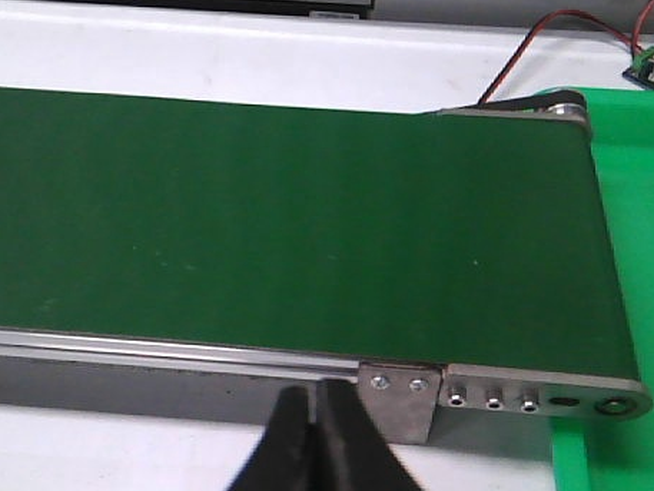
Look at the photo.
**Question:** Camera-to-point (212, 129) range?
**Answer:** About 0.36 metres.

**Question:** I need to know if point (70, 151) is closer than 0.55 metres to the camera. Reply YES or NO.
**Answer:** YES.

**Question:** Point (301, 216): less than 0.2 metres from camera? Reply YES or NO.
**Answer:** NO.

